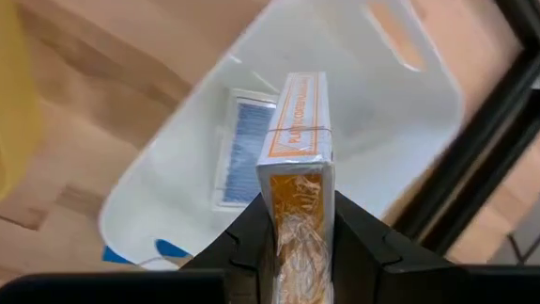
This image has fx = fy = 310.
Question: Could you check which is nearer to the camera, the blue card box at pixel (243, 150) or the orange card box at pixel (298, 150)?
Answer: Going with the orange card box.

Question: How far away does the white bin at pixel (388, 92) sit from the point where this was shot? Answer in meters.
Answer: The depth is 0.236 meters.

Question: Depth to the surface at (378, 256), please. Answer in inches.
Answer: Its depth is about 2.4 inches.

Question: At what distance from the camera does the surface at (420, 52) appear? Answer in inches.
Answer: 8.2 inches, roughly.

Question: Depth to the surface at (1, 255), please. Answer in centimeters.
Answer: 21.5 centimeters.

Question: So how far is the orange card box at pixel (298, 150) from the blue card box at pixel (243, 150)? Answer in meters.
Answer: My estimate is 0.156 meters.

